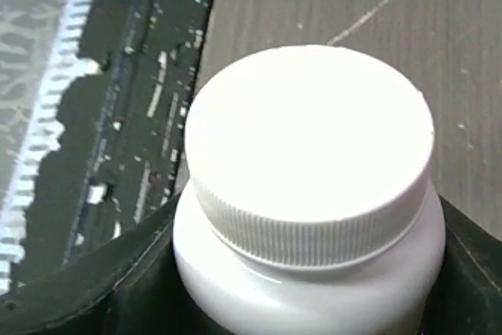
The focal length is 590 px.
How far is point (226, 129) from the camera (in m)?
0.090
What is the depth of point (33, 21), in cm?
46.4
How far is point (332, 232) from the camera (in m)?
0.080
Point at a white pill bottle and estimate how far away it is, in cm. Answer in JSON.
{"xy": [308, 222], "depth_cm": 7.9}
